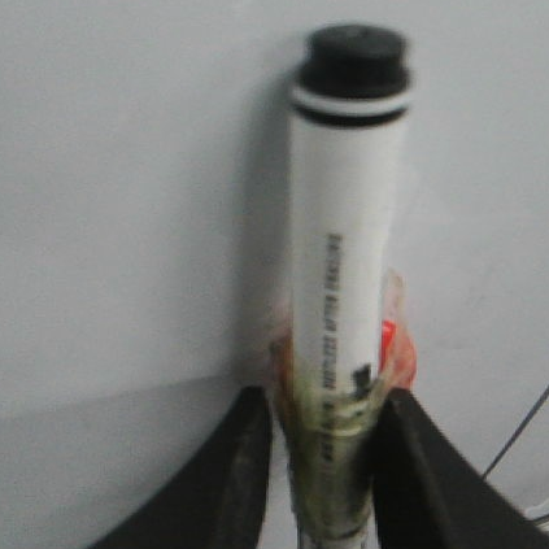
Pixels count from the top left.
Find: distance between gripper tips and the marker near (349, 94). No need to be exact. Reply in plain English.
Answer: Measured from the fingertips, the marker near (349, 94) is 0.06 meters away.
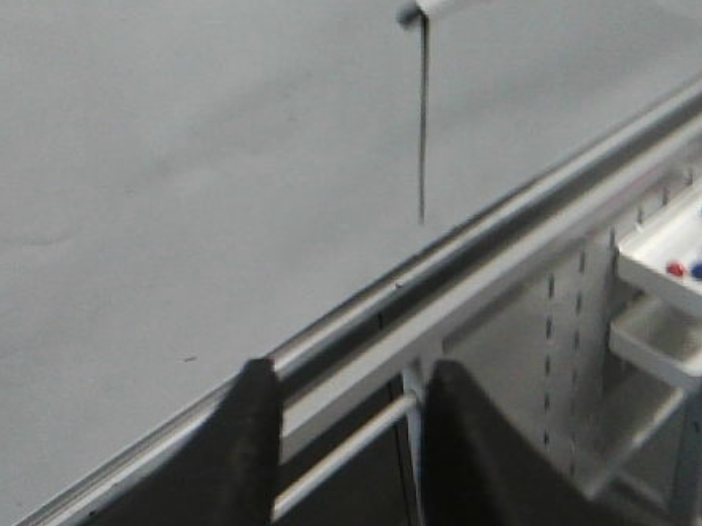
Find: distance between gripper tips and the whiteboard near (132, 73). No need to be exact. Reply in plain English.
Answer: Measured from the fingertips, the whiteboard near (132, 73) is 0.20 meters away.
